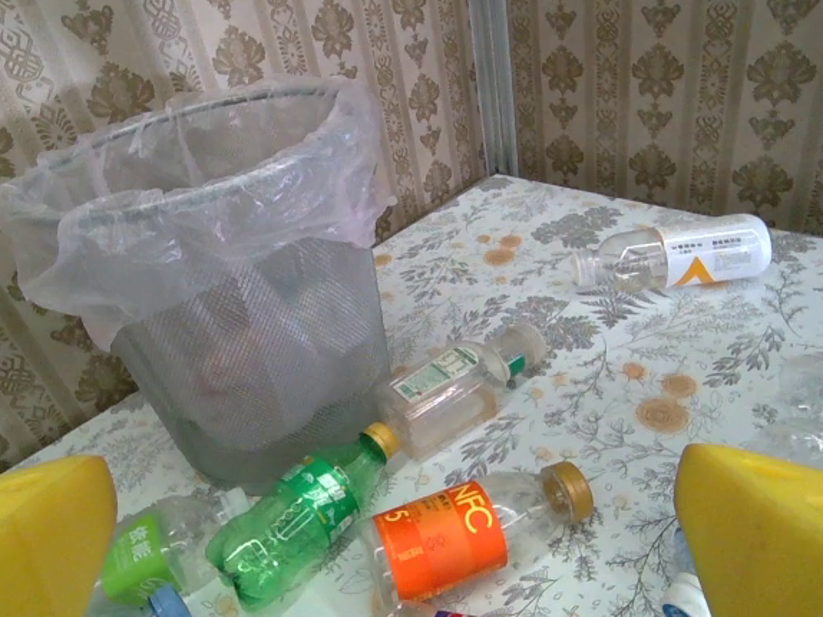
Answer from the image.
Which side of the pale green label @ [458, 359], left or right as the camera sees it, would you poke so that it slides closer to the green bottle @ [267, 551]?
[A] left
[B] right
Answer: B
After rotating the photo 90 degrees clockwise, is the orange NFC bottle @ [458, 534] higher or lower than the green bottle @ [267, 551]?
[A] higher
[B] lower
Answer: B
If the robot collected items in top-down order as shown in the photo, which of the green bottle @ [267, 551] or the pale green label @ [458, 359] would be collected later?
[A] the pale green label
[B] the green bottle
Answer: B
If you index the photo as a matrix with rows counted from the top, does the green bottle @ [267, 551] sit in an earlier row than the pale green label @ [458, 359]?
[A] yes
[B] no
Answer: B
